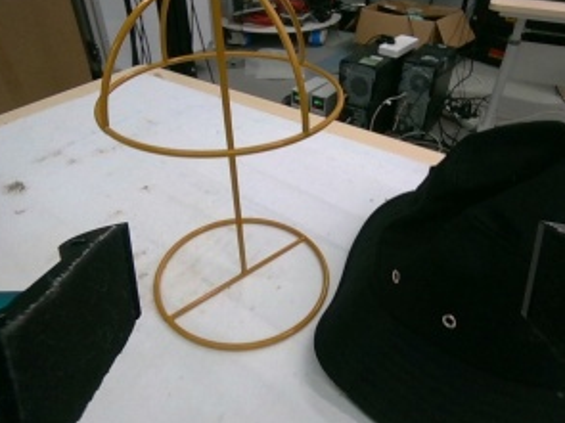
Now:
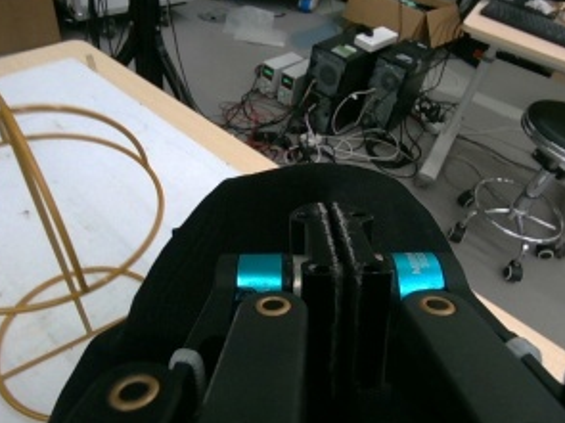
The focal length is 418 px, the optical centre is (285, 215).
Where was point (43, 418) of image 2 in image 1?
[224, 346]
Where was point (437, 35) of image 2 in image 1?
[451, 39]
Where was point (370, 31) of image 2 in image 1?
[392, 40]
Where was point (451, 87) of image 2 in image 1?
[475, 86]
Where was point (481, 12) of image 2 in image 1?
out of view
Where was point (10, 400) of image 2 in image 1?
[186, 335]
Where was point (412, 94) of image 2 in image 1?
[441, 96]
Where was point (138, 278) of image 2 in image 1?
[274, 224]
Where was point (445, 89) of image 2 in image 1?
[469, 88]
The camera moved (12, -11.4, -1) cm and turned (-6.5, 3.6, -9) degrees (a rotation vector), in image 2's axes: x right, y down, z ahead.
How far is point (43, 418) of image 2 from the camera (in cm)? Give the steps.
Match in image 1: (224, 346)
Lens distortion: small
With the camera's turn undone = (224, 346) rotated by (6.5, -3.6, 9) degrees = (183, 284)
Parallax in x = 183 − 43 = 140 px
Pixels from centre = 183 − 285 = -102 px
Depth = (focal length × move right − pixels from centre × move ahead) ÷ parallax = (418 × 12 − (-102) × (-1)) ÷ 140 = (5016 − 102) ÷ 140 = 4914 ÷ 140 = 35.1 cm
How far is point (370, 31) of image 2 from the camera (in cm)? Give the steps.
Match in image 1: (392, 40)
Lens distortion: small
With the camera's turn undone = (392, 40) rotated by (6.5, -3.6, 9) degrees = (400, 3)
Parallax in x = 400 − 370 = 30 px
Pixels from centre = 400 − 285 = 115 px
Depth = (focal length × move right − pixels from centre × move ahead) ÷ parallax = (418 × 12 − 115 × (-1)) ÷ 30 = (5016 − (-115)) ÷ 30 = 5131 ÷ 30 = 171.0 cm
